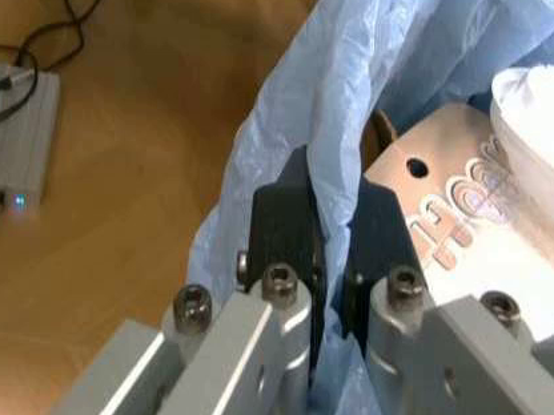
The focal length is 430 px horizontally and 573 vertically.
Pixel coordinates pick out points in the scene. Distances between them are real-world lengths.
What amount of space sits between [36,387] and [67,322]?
9.9 cm

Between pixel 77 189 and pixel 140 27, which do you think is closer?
pixel 77 189

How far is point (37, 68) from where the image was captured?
3.420 feet

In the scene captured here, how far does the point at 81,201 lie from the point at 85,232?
0.189 ft

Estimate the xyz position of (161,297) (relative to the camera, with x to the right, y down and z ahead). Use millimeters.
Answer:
(-246, 143, 936)

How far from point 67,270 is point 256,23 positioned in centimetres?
84.4

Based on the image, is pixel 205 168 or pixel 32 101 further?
pixel 205 168

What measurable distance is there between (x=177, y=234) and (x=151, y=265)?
3.28 inches

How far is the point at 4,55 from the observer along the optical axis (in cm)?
103.5

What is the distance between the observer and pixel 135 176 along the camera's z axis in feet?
3.380

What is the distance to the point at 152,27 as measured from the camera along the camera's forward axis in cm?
124.1

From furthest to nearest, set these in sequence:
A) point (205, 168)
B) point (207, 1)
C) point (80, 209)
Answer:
point (207, 1)
point (205, 168)
point (80, 209)

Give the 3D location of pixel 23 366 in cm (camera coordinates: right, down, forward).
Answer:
(-46.1, 21.6, 79.8)

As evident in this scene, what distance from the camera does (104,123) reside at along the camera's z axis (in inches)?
41.70

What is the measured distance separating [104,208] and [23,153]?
183mm

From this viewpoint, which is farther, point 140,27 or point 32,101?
point 140,27

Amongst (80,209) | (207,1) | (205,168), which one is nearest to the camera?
(80,209)

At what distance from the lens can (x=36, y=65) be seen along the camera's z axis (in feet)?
3.446

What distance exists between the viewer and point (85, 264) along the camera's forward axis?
0.909 metres

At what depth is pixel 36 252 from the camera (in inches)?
34.80

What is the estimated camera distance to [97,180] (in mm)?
992

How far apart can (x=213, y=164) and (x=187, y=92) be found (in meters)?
0.187

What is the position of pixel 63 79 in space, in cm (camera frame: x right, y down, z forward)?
(-53.3, -24.1, 106.7)
